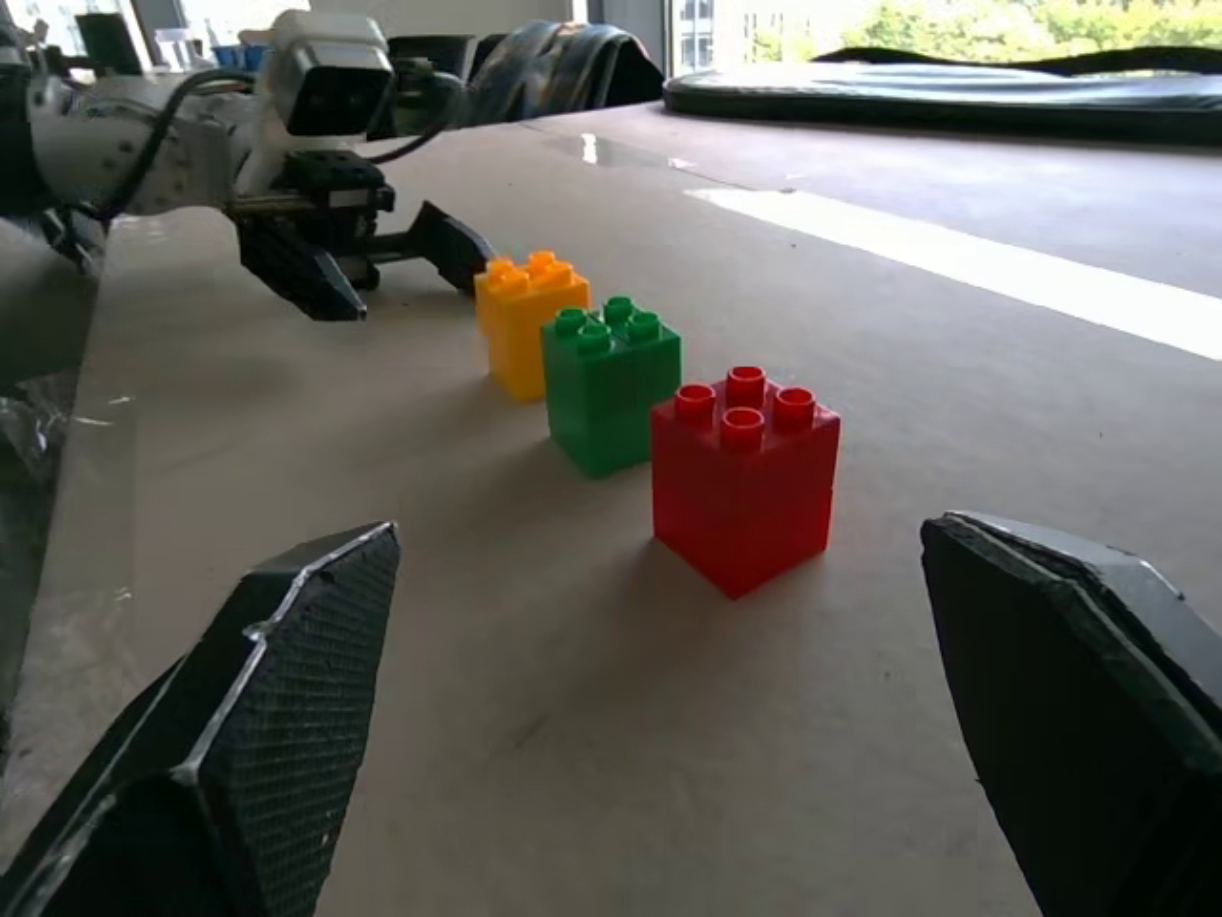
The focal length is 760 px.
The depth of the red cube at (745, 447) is 6 in.
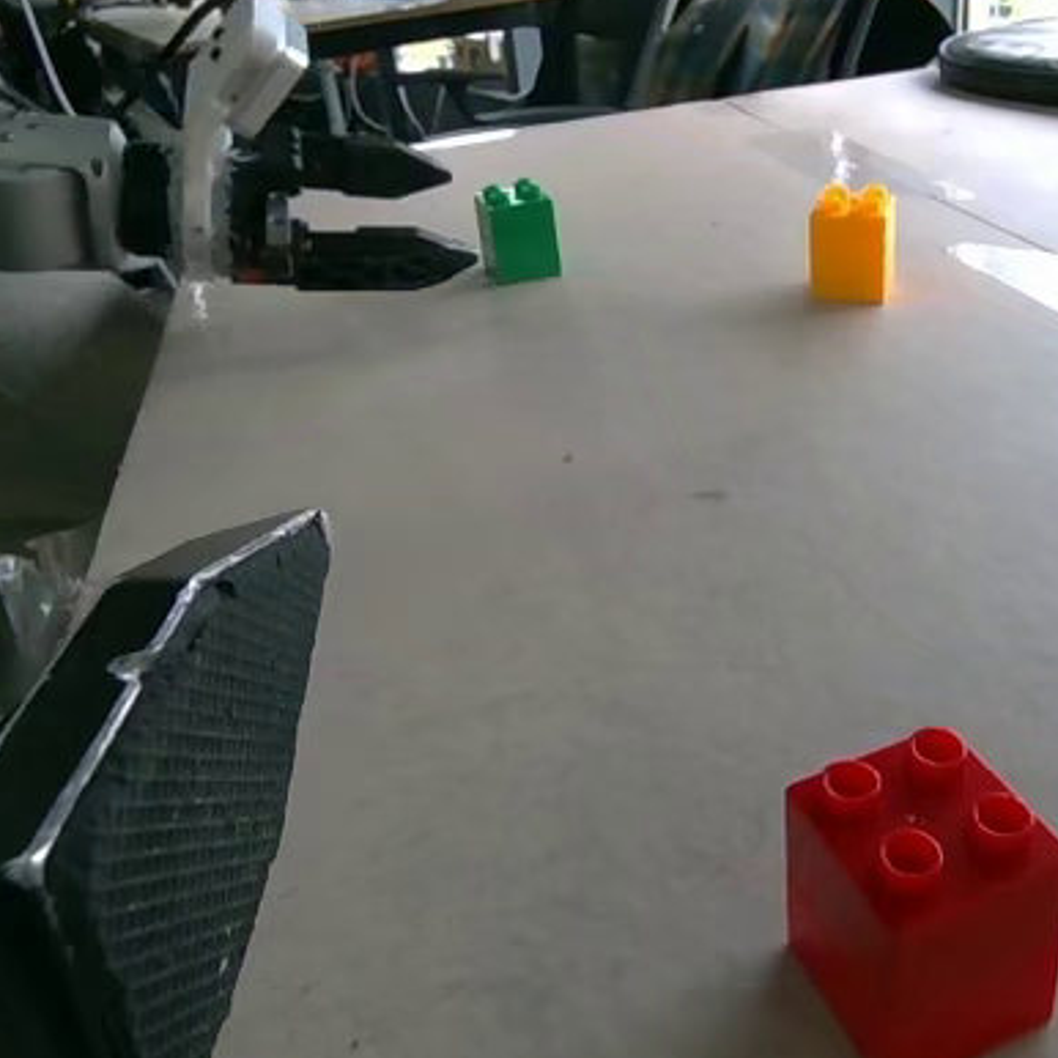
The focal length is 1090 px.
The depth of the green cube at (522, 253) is 19 in.
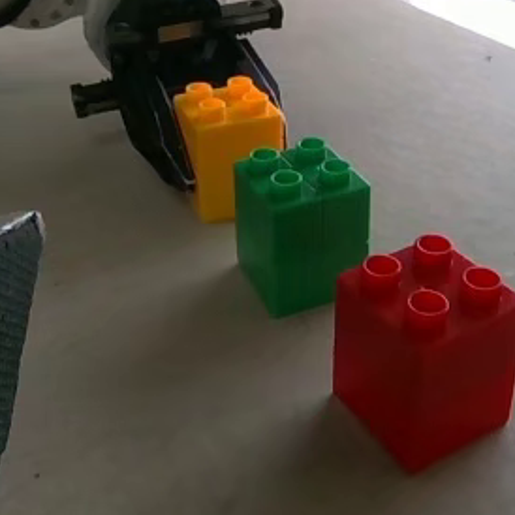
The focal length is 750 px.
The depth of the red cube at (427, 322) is 6 in.
